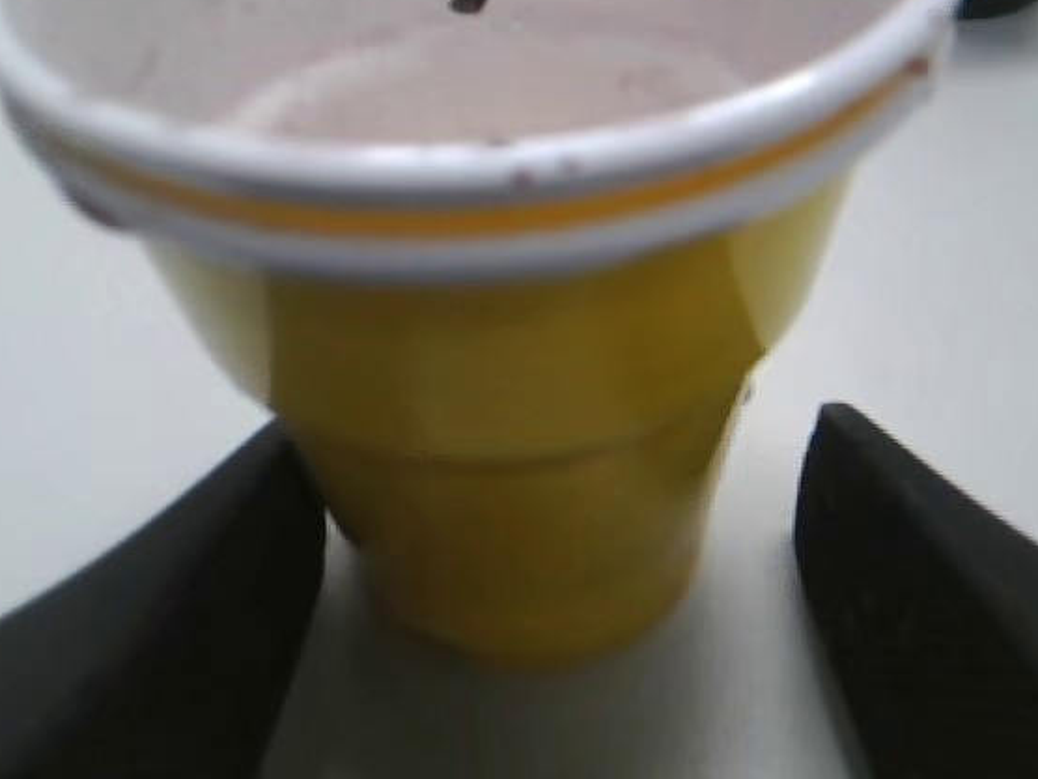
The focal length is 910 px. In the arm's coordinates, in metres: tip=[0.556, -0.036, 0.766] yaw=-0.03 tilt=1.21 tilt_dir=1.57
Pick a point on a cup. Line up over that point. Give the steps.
Cup: pixel (516, 352)
Going straight down, the gripper lands at: (569, 537)
Error right in the image ≈ 0.000 m
Error up in the image ≈ -0.022 m, after correcting for the viewing angle (in raw pixels, the point is above the landing spot)
Image right, in the arm's axes = (cos(yaw), sin(yaw)) = (cos(-0.03), sin(-0.03)) = (1.000, -0.030)
Image up, in the arm's axes = (-sin(yaw), cos(yaw)) = (0.030, 1.000)
Move = error right × image right + error up × image up = 0.000 × (1.000, -0.030) + (-0.022) × (0.030, 1.000) = (-0.001, -0.022) m
New position = tip + move = (0.556, -0.036) + (-0.001, -0.022) = (0.555, -0.058) m
Distance to move = √((-0.001)² + (-0.022)²) = 0.022 m
Already lined up (within 0.02 m)? 0.022 ≥ 0.02, so no
